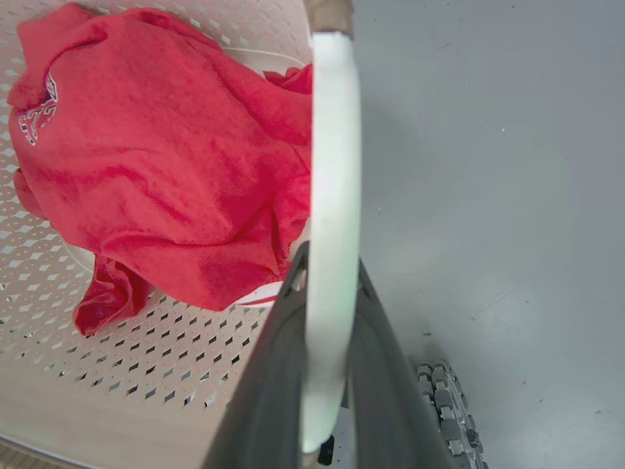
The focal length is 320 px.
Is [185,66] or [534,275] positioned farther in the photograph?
[534,275]

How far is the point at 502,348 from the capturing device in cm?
29.6

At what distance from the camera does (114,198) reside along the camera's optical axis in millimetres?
211

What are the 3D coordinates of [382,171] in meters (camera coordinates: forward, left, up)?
(0.285, -0.061, 0.055)

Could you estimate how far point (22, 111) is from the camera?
218mm

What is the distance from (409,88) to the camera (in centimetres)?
26.4

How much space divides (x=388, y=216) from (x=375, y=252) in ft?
0.122

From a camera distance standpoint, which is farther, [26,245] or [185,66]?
[26,245]

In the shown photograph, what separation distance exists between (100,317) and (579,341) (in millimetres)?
399

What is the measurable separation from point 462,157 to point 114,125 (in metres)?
0.252

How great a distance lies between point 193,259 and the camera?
22.0 centimetres

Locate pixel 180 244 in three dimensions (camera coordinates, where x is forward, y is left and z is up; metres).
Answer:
(0.220, 0.089, -0.007)

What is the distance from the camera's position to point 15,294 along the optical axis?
0.261m

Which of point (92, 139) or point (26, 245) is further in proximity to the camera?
point (26, 245)

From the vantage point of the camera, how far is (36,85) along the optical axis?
216 millimetres

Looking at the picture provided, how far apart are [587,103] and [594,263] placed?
12.8 cm

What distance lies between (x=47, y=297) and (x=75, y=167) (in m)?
0.132

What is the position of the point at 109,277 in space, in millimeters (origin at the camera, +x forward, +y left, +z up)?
(276, 171, -36)

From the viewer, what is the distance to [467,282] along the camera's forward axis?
0.944 feet

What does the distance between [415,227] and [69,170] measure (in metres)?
0.263

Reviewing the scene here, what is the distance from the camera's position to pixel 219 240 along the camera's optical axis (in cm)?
21.9
